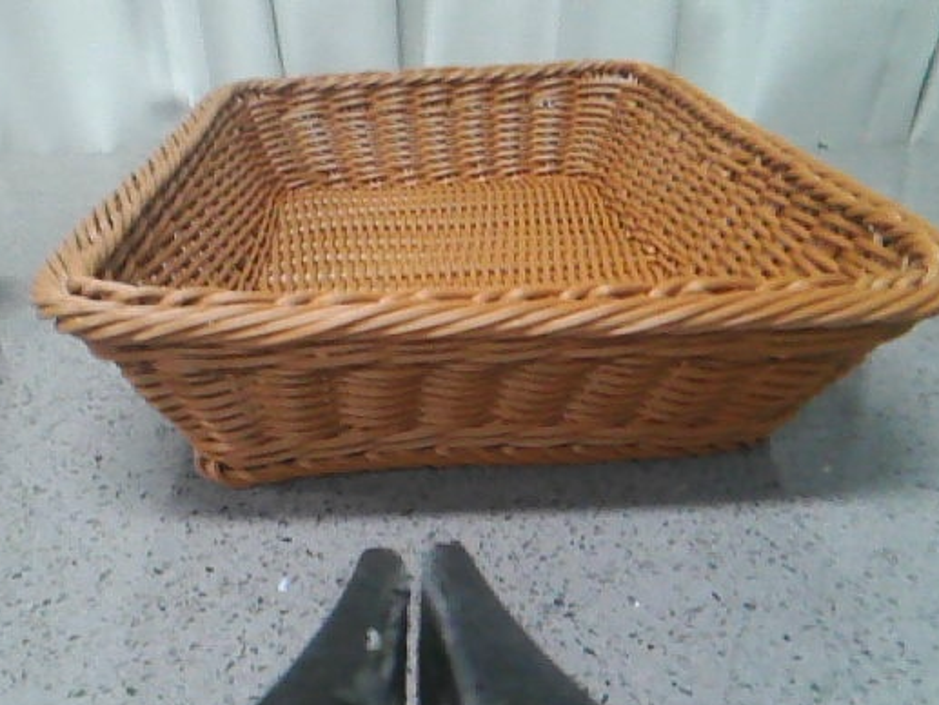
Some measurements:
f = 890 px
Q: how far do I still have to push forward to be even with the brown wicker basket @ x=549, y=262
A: 28.3 cm
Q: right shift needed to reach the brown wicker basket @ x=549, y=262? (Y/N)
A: Y
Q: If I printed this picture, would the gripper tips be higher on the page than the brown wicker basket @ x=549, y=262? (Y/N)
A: N
